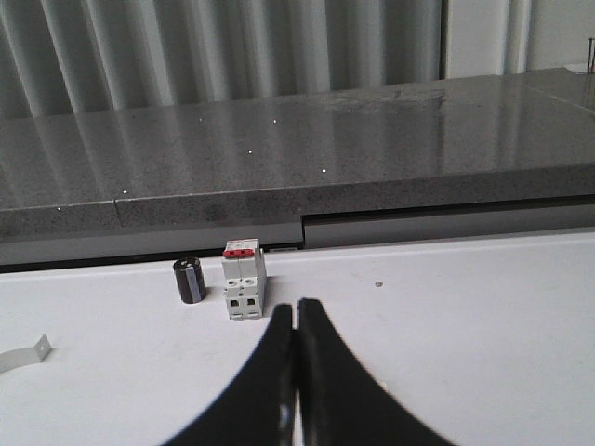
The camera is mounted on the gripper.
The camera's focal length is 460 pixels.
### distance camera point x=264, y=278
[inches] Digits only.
20.7

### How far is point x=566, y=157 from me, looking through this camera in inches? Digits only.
21.8

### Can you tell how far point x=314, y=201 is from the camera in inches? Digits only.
22.1

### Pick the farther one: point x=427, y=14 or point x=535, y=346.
point x=427, y=14

